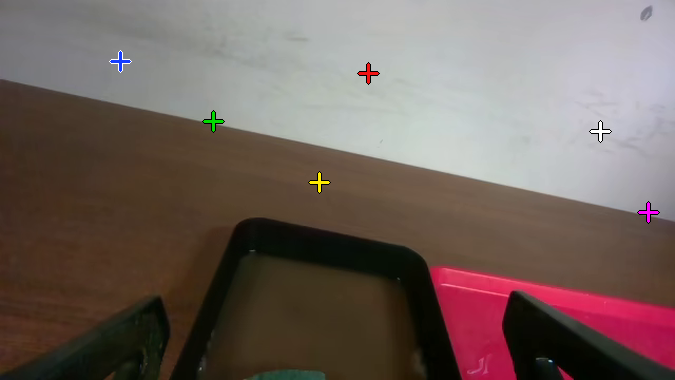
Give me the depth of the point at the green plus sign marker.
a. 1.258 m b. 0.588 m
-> b
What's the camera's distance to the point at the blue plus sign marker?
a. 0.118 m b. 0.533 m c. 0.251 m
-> b
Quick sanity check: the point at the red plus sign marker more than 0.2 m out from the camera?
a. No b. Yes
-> b
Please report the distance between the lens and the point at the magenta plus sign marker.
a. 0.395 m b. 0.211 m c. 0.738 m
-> c
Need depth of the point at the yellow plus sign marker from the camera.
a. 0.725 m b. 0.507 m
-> b
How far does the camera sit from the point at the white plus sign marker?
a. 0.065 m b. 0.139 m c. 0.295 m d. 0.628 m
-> d
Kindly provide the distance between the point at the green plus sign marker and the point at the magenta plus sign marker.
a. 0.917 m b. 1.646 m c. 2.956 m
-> a
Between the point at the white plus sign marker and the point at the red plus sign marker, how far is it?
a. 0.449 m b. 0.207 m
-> a
